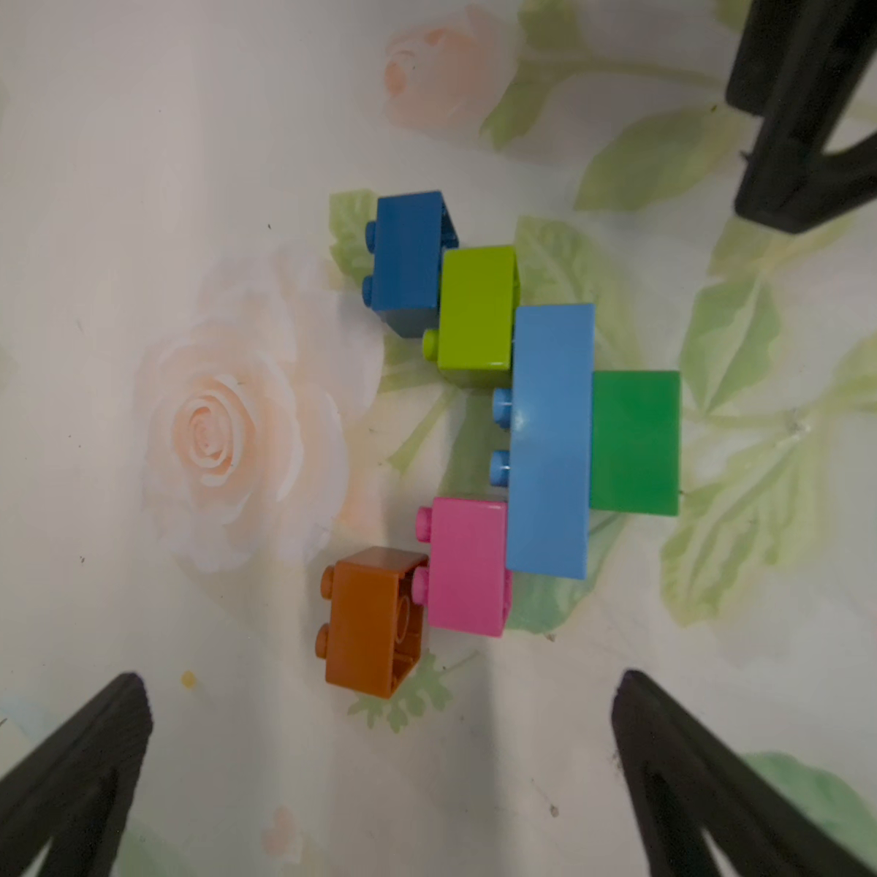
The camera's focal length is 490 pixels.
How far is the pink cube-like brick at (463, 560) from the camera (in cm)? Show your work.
True span ≈ 3.3 cm
Edges: (459, 630), (467, 500)
Apparent span = √((467 − 459)² + (630 − 500)²) = 130 px
Depth = focal length × true span ÷ apparent span = 490 × 3.3 ÷ 130 = 12.4 cm
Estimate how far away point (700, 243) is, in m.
0.145
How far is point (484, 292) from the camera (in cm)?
13.4
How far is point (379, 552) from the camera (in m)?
0.161
